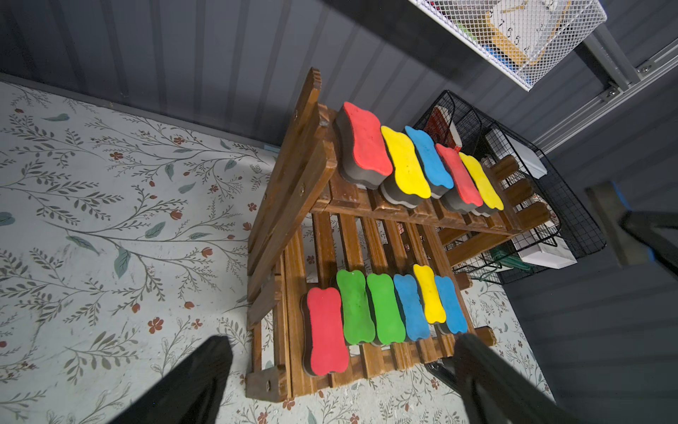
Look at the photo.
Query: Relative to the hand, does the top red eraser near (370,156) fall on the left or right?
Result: Right
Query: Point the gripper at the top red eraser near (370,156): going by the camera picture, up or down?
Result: Up
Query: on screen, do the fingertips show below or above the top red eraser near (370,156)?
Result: Below
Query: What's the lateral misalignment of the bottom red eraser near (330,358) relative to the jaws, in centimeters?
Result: Left by 0.7 cm
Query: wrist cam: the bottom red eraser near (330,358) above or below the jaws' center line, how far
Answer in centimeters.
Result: Down by 11.2 cm
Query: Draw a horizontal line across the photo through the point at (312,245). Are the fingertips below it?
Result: Yes
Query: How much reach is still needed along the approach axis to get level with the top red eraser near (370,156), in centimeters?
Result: 11.1 cm
